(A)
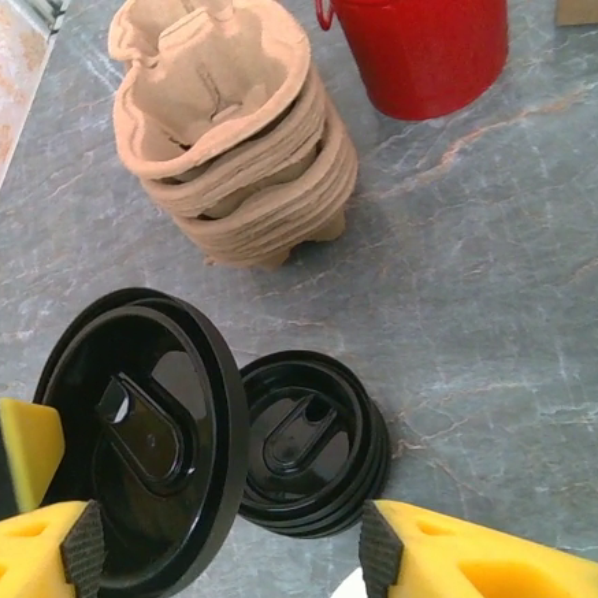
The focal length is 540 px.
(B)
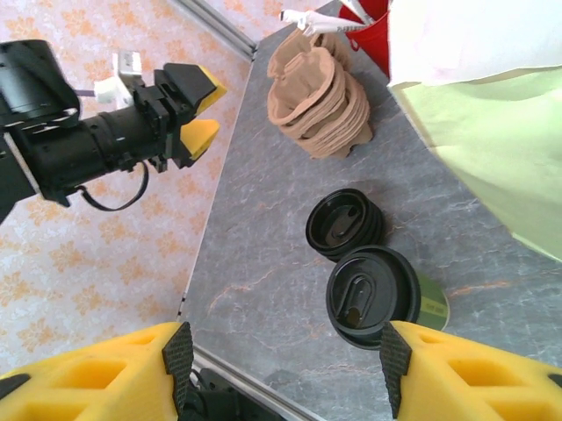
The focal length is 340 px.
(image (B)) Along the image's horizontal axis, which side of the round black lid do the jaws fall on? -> Left.
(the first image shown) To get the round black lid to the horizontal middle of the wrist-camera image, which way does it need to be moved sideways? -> Right.
